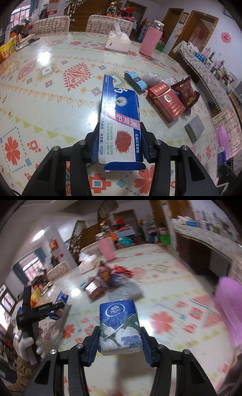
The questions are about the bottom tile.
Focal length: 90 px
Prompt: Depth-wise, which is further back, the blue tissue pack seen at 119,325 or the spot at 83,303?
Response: The spot at 83,303.

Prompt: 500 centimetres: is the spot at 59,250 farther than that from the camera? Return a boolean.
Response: False

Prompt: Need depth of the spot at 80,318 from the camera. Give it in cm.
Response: 25.3 centimetres.

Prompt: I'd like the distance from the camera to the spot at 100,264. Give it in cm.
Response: 27.6 centimetres.

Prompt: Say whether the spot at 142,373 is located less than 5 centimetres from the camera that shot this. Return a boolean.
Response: False

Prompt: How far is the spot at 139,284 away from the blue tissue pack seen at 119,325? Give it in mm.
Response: 189 millimetres.

